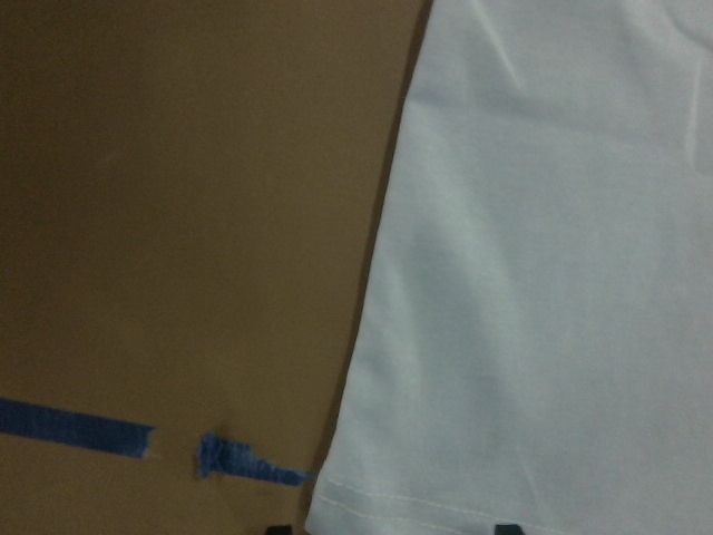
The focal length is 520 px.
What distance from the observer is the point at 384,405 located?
157 mm

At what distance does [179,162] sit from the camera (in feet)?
0.481

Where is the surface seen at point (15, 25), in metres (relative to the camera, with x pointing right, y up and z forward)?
(-0.093, 0.067, 0.140)

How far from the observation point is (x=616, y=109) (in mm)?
157

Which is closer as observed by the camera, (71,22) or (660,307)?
(71,22)

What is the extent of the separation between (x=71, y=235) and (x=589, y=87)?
0.516 ft

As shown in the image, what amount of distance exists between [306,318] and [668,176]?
11.9 cm

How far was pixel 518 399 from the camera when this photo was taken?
0.161m

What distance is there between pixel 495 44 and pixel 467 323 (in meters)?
0.083

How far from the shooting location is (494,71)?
0.152m

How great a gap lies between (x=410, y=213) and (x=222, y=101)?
2.46 inches

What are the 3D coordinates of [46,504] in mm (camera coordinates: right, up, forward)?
(-92, -69, 152)

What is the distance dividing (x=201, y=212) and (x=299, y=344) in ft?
0.157

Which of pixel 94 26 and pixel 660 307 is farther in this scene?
pixel 660 307

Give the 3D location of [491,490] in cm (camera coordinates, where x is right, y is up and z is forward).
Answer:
(4.2, -6.9, 16.3)

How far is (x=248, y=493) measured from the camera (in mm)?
156

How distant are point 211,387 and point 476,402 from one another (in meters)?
0.080

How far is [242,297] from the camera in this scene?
151 millimetres

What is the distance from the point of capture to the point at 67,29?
0.464 ft

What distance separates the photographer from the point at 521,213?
6.17 inches
